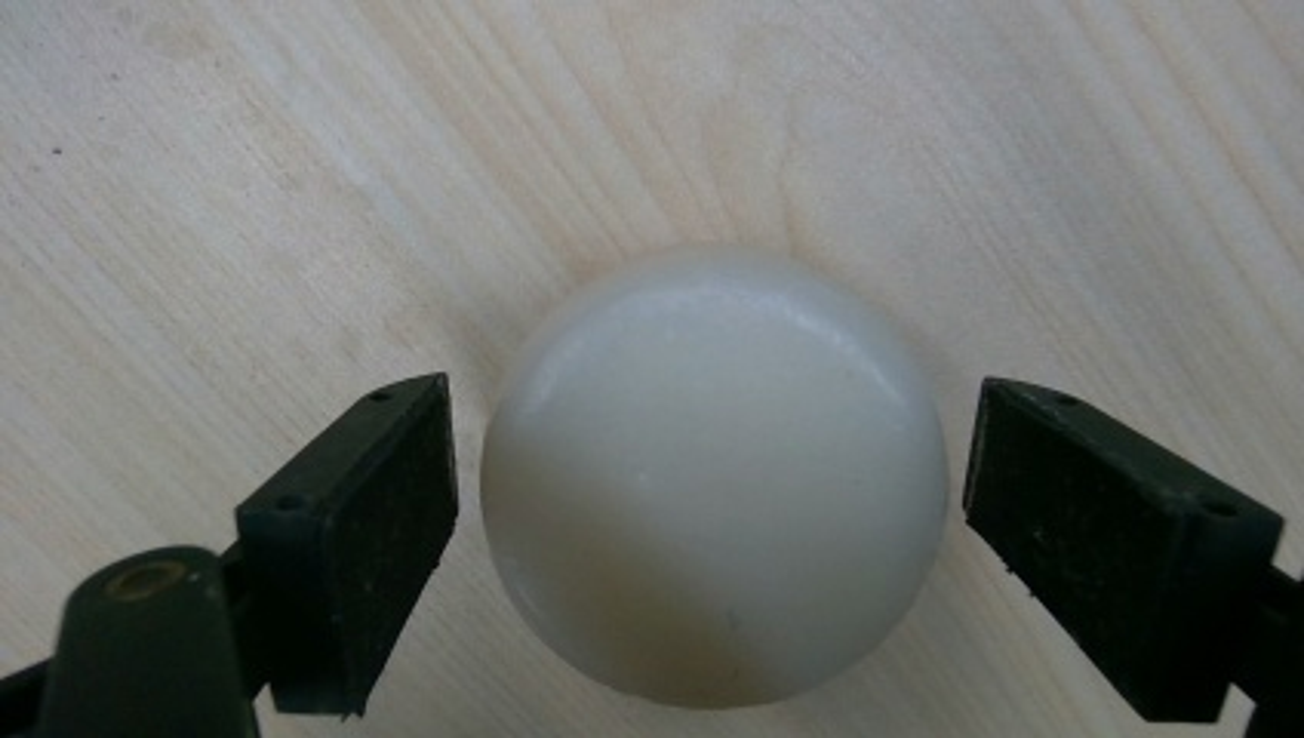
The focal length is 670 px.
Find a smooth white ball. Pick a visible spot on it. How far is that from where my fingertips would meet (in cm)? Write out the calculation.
Where the fingertips would meet: pixel (703, 407), depth ≈ 11.2 cm
Smooth white ball: pixel (711, 472), depth ≈ 7.8 cm
Ahead = object depth - fingertip depth = 7.8 - 11.2 = -3.4 cm
Right of the fingertips ≈ -0.2 cm
Down from the fingertips ≈ 0.5 cm
Total distance = √(ahead² + right² + down²) = √((-3.4)² + (-0.2)² + 0.5²) = 3.4 cm
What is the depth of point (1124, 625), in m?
0.068
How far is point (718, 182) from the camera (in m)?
0.115
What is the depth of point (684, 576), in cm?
8.0
